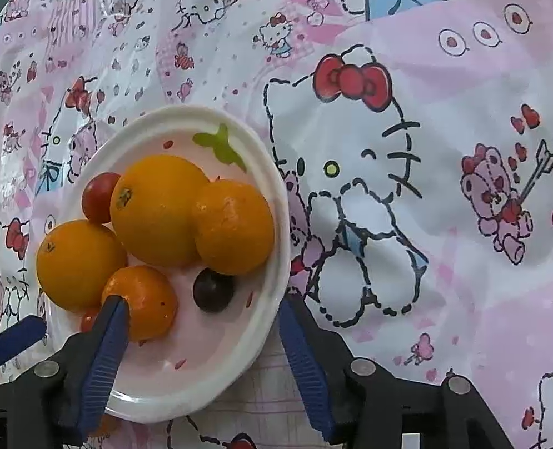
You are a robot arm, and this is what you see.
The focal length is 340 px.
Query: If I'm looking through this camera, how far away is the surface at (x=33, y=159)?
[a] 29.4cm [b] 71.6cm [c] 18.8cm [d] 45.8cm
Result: [a] 29.4cm
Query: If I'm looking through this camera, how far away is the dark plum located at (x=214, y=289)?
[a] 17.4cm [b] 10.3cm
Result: [a] 17.4cm
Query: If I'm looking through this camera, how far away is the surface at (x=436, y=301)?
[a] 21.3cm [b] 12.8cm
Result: [b] 12.8cm
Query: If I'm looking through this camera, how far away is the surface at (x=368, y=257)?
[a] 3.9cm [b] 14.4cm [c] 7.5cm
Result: [b] 14.4cm
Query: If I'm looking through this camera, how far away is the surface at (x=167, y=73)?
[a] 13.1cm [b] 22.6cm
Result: [b] 22.6cm
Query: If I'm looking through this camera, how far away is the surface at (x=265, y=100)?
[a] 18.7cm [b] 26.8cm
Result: [a] 18.7cm
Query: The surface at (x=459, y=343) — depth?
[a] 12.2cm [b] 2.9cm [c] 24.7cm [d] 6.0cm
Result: [a] 12.2cm
